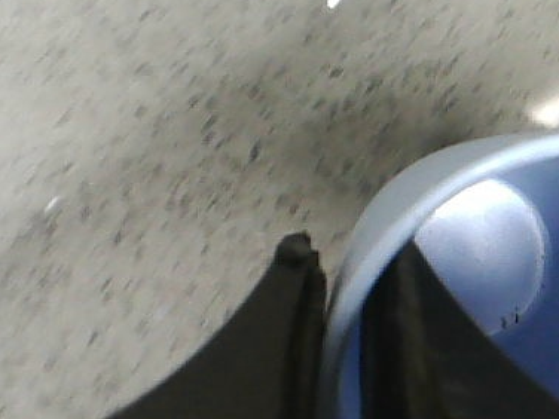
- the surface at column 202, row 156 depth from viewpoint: 22.8cm
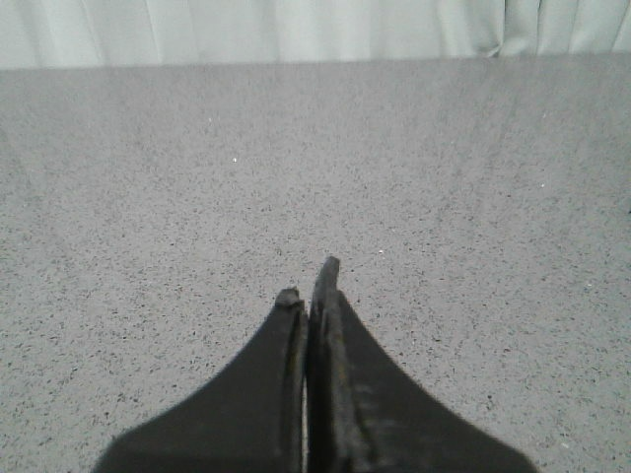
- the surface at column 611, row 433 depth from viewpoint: 29.1cm
